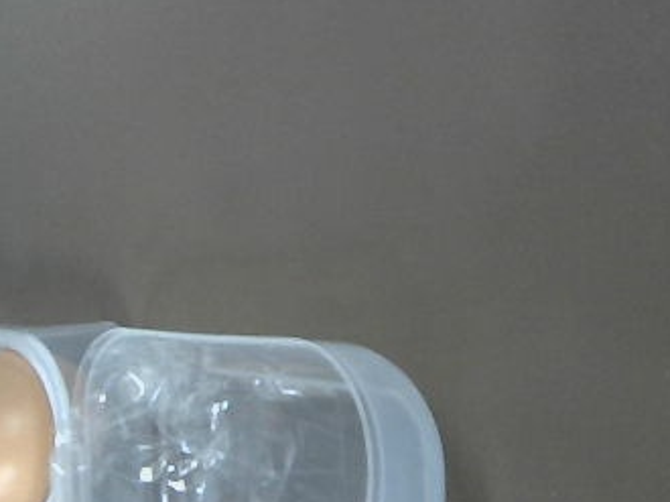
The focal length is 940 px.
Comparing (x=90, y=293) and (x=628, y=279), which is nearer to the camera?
(x=628, y=279)

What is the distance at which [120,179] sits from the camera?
0.268m

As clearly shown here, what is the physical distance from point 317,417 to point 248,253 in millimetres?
46

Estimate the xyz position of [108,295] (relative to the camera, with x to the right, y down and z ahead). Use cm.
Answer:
(-6.6, 1.3, 27.4)

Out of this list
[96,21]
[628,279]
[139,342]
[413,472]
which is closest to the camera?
[628,279]

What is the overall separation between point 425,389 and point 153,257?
0.090 meters

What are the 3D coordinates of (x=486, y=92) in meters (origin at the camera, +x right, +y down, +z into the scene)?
(0.033, -0.035, 0.204)

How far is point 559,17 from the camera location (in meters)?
0.194

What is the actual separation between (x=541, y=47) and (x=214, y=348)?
109 millimetres

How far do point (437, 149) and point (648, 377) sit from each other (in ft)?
0.212

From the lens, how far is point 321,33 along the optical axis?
22.6cm

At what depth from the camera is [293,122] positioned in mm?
233

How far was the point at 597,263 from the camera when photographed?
19.3 centimetres

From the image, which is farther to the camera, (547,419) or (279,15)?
(279,15)

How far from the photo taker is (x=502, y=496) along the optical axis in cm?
20.8

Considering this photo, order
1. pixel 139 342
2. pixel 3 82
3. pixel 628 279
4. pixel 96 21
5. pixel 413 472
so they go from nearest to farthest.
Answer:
pixel 628 279
pixel 413 472
pixel 139 342
pixel 96 21
pixel 3 82

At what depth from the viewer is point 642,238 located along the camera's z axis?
0.618 ft

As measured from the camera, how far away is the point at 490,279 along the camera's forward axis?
0.206 metres

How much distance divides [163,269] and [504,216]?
0.102 m

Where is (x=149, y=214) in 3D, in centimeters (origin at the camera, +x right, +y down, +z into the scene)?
(-5.2, -1.0, 26.2)

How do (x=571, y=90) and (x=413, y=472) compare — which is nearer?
(x=571, y=90)

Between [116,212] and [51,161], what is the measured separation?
3.2 centimetres

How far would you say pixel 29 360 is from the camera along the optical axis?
242 millimetres
